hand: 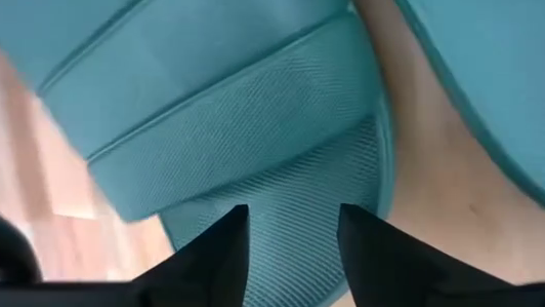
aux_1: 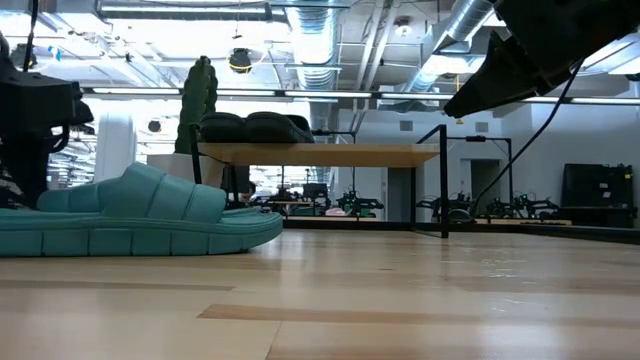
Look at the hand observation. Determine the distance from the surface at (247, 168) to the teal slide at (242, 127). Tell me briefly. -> Straight line: 1.5 centimeters.
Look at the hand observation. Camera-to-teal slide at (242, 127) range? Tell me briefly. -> Depth: 10.9 centimeters.
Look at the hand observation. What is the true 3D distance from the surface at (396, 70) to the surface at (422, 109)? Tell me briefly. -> Estimated: 1.5 centimeters.
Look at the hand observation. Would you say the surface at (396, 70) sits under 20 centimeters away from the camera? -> Yes
